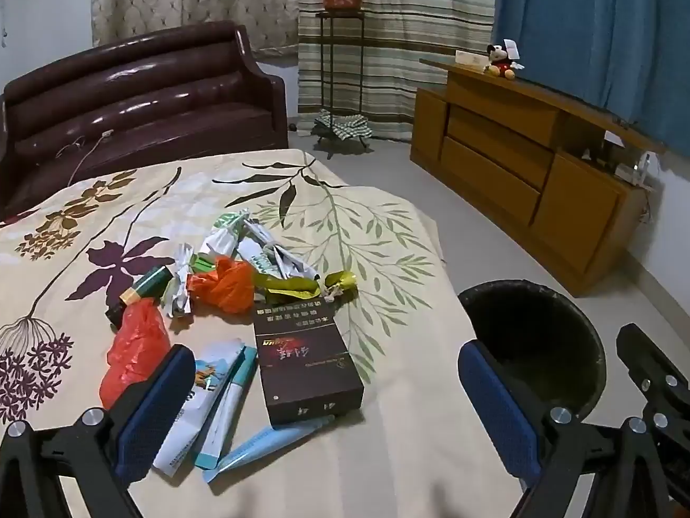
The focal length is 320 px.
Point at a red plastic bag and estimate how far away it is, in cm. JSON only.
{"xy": [225, 287], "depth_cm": 23.3}
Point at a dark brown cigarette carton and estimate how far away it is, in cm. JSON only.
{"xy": [307, 370], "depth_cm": 17.7}
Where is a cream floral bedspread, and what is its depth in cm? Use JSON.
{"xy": [401, 494], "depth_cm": 14.1}
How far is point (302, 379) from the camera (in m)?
0.172
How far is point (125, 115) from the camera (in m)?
1.606
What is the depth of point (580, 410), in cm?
25.4
